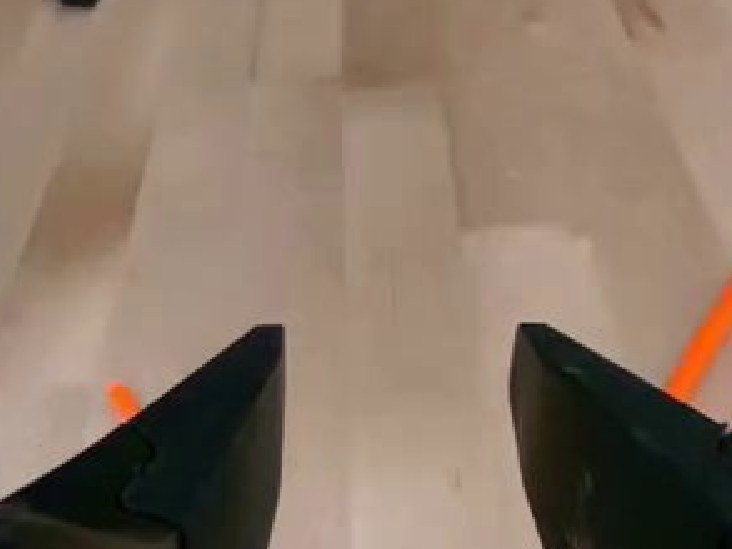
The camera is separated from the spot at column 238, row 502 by 74 mm.
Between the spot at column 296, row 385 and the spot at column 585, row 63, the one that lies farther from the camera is the spot at column 585, row 63.
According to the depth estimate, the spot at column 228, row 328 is 309 mm from the camera.
